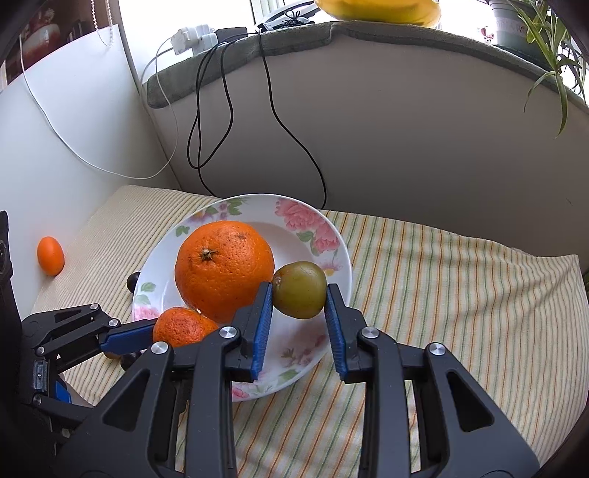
If the floral plate at (x=297, y=233) were picked up and set down at the small oval orange fruit at (x=180, y=325), it would have traveled across the image to the left.
Measured along the camera's axes, the move that sends the green-brown round fruit at (x=299, y=284) to where the small oval orange fruit at (x=180, y=325) is comes to 0.059 metres left, 0.021 metres down and 0.013 metres back.
In this shot, the vertical image direction of the small oval orange fruit at (x=180, y=325) with respect to the floral plate at (x=297, y=233) is down.
